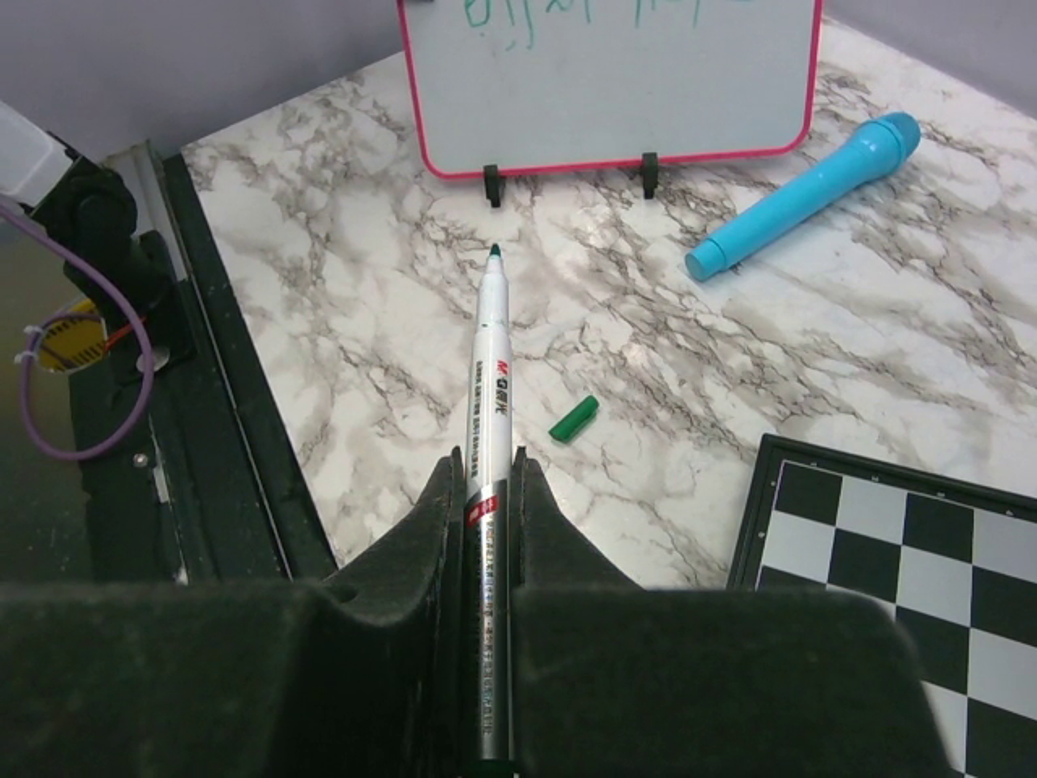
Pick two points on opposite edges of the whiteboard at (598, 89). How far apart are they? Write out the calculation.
Real size: about 34.4 cm
Opposite edges: (412, 89), (812, 89)
Size in the image = 812 - 412 = 400 px
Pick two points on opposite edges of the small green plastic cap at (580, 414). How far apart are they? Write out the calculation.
Real size: about 4.1 cm
Opposite edges: (556, 439), (595, 400)
Size in the image = sqrt((595 - 556)^2 + (439 - 400)^2) = 55 px
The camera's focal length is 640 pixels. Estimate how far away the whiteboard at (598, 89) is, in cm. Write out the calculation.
Distance = focal length * real size / size in the image = 640 * 34.4 / 400 = 55.0 cm
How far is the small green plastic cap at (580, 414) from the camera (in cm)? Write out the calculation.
Distance = focal length * real size / size in the image = 640 * 4.1 / 55 = 47.7 cm
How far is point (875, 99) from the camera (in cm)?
61.3
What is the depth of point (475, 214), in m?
0.60
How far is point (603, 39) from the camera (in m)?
0.53
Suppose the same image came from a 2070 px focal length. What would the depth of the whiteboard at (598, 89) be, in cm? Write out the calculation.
Distance = focal length * real size / size in the image = 2070 * 34.4 / 400 = 178.0 cm
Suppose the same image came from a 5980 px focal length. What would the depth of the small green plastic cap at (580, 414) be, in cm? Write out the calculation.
Distance = focal length * real size / size in the image = 5980 * 4.1 / 55 = 445.8 cm
